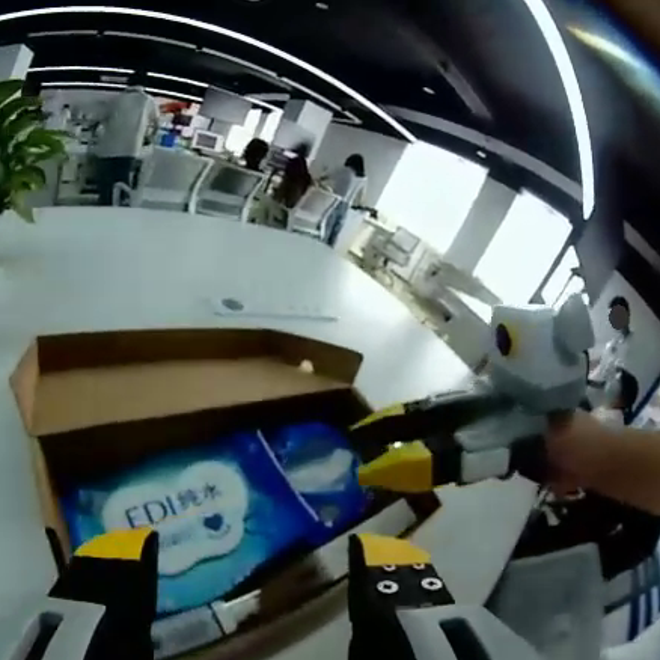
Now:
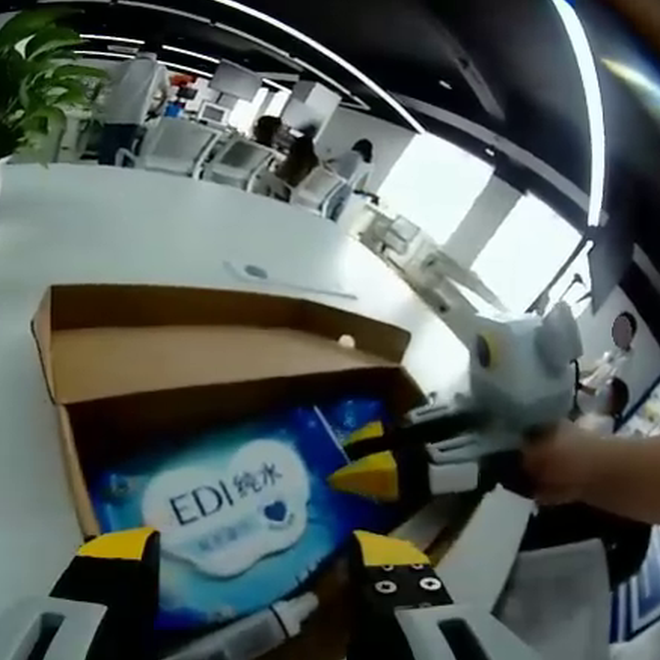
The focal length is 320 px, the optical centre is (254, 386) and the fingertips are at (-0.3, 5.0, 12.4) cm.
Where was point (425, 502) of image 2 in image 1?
[389, 504]
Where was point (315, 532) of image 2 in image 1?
[252, 541]
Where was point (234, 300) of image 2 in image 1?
[199, 336]
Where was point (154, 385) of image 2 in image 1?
[119, 417]
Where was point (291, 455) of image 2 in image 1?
[234, 474]
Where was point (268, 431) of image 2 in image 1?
[215, 454]
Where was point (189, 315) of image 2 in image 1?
[159, 353]
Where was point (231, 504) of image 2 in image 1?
[174, 515]
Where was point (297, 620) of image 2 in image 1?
[235, 619]
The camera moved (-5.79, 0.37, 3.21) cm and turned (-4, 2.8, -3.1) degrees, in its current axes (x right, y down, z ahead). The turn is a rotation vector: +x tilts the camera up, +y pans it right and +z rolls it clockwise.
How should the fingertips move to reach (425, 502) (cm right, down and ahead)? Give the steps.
In image 1: (389, 504)
Lens distortion: too large to triangulate
Estimated depth ≈ 21.9 cm
Right of the camera ≈ 13.8 cm
Down from the camera ≈ 9.3 cm
Offset = (right, down, depth) - fingertips = (13.8, 9.3, 21.9) - (-0.3, 5.0, 12.4) = (14.1, 4.3, 9.5) cm
Would closing now pinch that exact spot? no
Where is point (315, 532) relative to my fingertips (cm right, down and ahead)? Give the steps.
In image 1: (252, 541)
Lens distortion: too large to triangulate
Estimated depth ≈ 19.0 cm
Right of the camera ≈ 4.0 cm
Down from the camera ≈ 9.5 cm
Offset = (right, down, depth) - fingertips = (4.0, 9.5, 19.0) - (-0.3, 5.0, 12.4) = (4.3, 4.5, 6.6) cm
Would closing now pinch that exact spot? no
